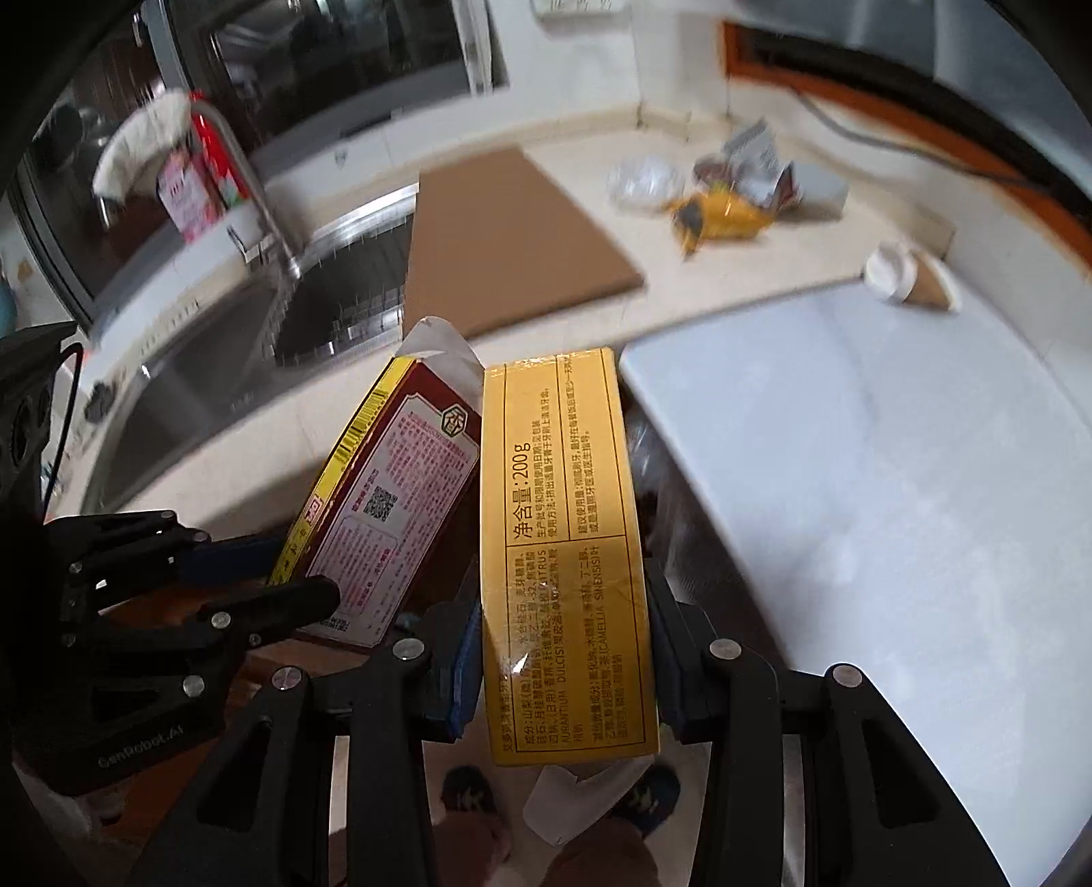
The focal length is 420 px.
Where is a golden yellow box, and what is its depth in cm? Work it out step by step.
Pixel: (564, 546)
Edge pixels: (481, 566), (640, 552)
Size in the image = sqrt((640 - 481)^2 + (566 - 552)^2) = 160 px
Actual size: about 3.7 cm
Distance from the camera = focal length * actual size / size in the image = 420 * 3.7 / 160 = 9.7 cm
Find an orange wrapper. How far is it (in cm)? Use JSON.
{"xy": [717, 215], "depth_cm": 26.0}
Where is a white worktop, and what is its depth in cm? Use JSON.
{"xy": [888, 478], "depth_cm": 15.9}
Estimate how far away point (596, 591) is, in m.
0.092
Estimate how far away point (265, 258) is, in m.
0.433
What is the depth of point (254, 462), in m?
0.234
